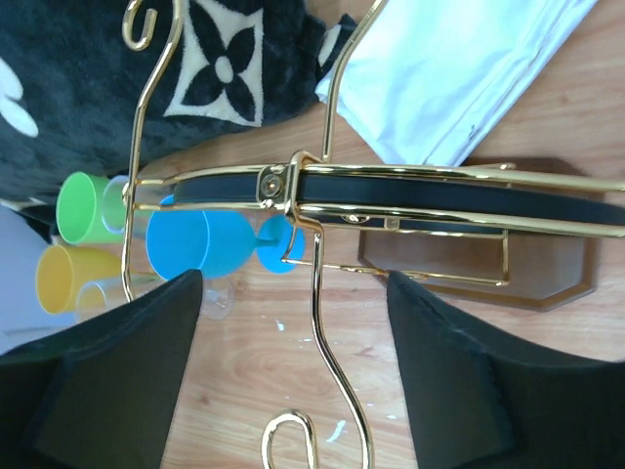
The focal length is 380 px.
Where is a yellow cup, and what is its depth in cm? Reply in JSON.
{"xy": [60, 258], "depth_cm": 48.4}
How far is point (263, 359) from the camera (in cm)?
49.1
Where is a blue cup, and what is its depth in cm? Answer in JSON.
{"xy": [211, 241], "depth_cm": 33.0}
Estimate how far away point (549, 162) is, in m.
0.339
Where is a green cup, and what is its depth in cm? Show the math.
Pixel: (79, 204)
Edges: (87, 174), (89, 242)
Span in the image = sqrt((89 - 87)^2 + (242 - 174)^2) = 68 px
Actual span ≈ 8.2 cm
Distance from the camera = focal length * actual span / span in the image = 380 * 8.2 / 68 = 45.8 cm
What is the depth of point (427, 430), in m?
0.100
